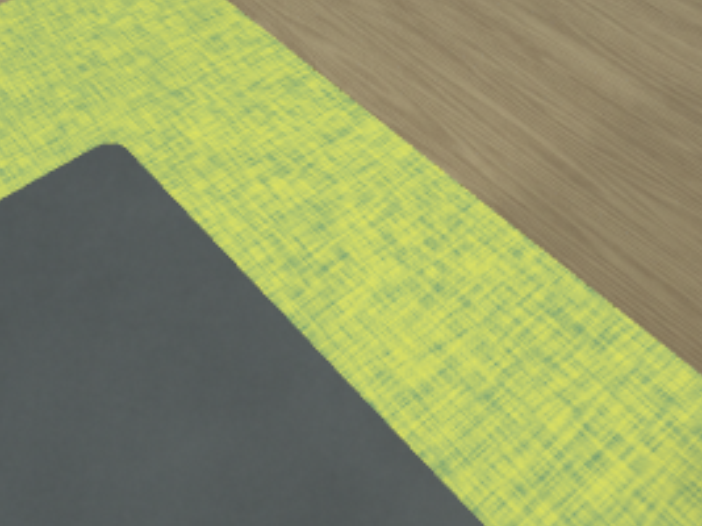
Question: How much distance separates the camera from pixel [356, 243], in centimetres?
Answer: 30.7

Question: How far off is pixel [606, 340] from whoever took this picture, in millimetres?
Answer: 279

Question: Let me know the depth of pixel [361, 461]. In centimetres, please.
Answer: 24.7

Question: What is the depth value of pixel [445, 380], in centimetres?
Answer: 26.7

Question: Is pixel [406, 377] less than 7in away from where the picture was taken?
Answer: No

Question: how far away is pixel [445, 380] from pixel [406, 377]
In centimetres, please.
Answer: 1.6

